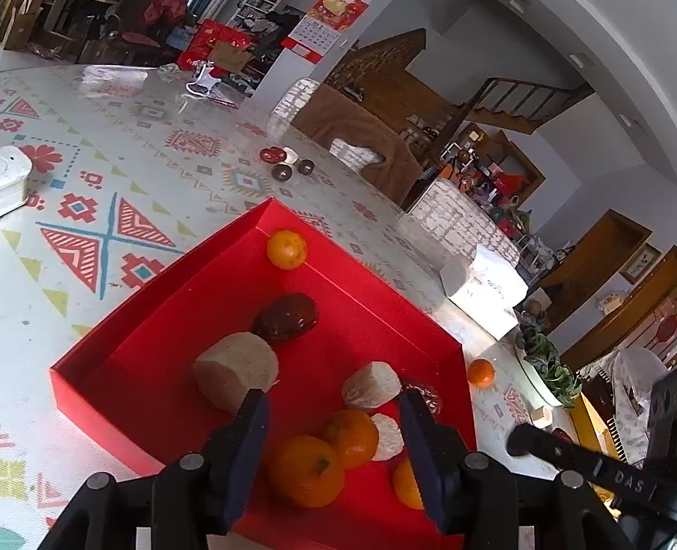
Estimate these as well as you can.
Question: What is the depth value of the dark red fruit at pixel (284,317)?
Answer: 0.199 metres.

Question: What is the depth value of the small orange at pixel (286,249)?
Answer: 0.257 metres.

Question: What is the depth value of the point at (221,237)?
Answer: 0.213 metres.

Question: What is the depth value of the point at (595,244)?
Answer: 3.140 metres.

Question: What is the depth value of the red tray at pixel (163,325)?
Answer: 0.164 metres.

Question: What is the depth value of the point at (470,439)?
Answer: 0.210 metres.

